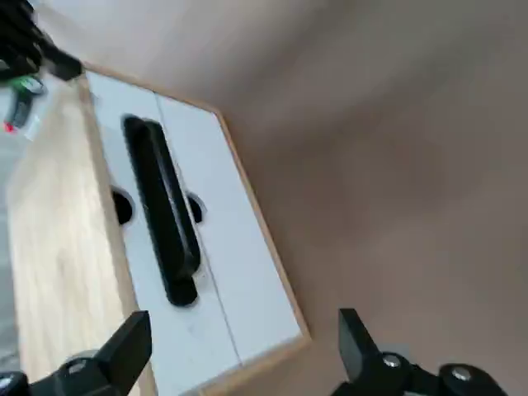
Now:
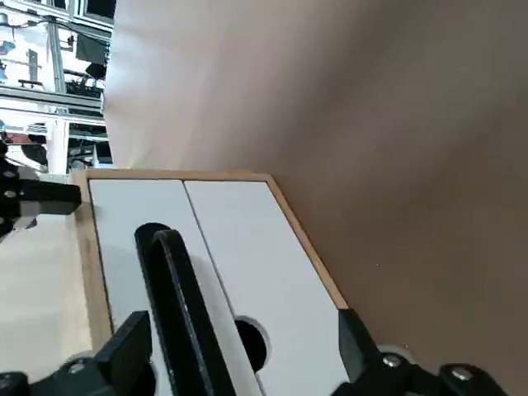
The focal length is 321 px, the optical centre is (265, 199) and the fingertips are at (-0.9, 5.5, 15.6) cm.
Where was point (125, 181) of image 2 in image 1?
[116, 81]
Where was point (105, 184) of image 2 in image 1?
[101, 80]
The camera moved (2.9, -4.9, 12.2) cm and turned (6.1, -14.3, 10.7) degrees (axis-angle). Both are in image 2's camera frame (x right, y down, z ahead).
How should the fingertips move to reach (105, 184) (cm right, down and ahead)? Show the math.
Match in image 1: (101, 80)
Lens distortion: small
Without the rotation = (101, 80) rotated by (-6.1, 14.3, -10.7) degrees = (181, 148)
Parallax in x = 181 - 105 = 76 px
Pixels from centre = 181 - 265 = -84 px
Depth = (focal length * move right - pixels from centre * move ahead) / parallax = (321 * 2.9 - (-84) * 12.2) / 76 = (930.9 - (-1024.8)) / 76 = 1955.7 / 76 = 25.7 cm
Right of the camera = (x - centre x) * depth / focal length = (105 - 265) * 25.7 / 321 = -12.8 cm
Down from the camera = (y - centre y) * depth / focal length = (184 - 199) * 25.7 / 321 = -1.2 cm
From the fingertips = (right, down, depth) - fingertips = (-12.8, -1.2, 25.7) - (-0.9, 5.5, 15.6) = (-11.9, -6.7, 10.1) cm
Would closing now pinch that exact spot? no
